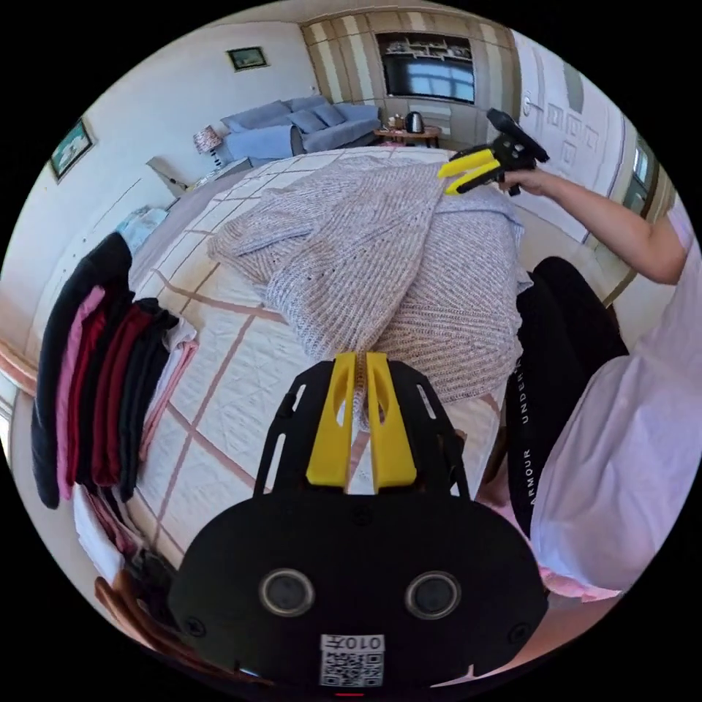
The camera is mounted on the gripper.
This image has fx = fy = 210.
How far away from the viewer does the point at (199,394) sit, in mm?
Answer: 240 mm
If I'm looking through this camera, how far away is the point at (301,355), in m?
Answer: 0.235 m
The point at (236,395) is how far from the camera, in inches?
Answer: 9.0 in
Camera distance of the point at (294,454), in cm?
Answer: 6.8 cm
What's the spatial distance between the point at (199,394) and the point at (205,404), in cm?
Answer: 2.2 cm
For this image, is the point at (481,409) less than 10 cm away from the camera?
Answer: no
